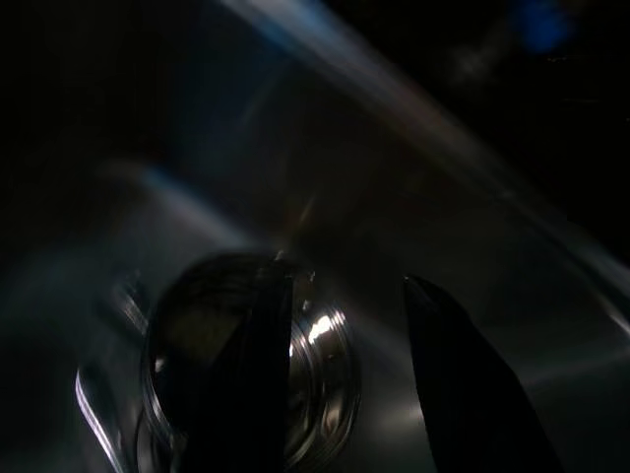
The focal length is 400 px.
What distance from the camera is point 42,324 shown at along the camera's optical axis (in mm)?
265

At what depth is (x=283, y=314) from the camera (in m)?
0.094

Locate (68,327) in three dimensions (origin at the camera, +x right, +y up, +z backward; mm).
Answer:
(-169, -68, -272)

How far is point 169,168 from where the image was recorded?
32.2cm

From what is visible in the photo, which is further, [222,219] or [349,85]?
[222,219]

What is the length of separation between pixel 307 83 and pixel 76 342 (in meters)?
0.235

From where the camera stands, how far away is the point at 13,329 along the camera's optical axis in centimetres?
25.6

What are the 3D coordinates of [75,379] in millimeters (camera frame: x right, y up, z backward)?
(-160, -100, -264)

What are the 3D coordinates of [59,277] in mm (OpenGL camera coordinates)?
(-180, -34, -280)

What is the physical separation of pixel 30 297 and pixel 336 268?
0.736 feet

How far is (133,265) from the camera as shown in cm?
30.8

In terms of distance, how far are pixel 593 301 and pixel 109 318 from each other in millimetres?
353

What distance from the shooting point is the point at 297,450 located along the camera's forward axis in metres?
0.288

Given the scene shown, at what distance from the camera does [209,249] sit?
1.117 ft

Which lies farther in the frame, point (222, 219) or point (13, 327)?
point (222, 219)

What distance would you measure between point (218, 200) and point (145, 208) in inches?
2.32

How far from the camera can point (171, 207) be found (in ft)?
1.101

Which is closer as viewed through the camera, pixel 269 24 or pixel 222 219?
pixel 269 24

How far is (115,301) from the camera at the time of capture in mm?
292

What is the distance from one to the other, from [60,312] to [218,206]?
0.451ft

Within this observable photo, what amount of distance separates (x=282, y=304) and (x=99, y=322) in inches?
9.45
